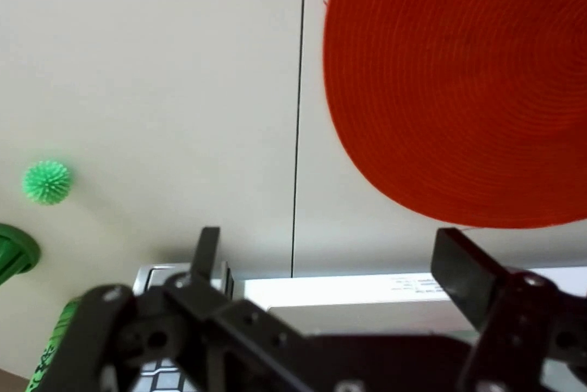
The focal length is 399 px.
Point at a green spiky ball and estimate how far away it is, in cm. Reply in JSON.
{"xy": [47, 182], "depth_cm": 34.1}
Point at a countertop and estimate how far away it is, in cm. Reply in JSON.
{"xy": [177, 98], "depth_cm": 31.4}
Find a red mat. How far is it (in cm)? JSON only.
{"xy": [476, 110], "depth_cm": 30.6}
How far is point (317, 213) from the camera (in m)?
0.385
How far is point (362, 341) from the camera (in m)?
0.094
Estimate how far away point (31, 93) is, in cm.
31.6
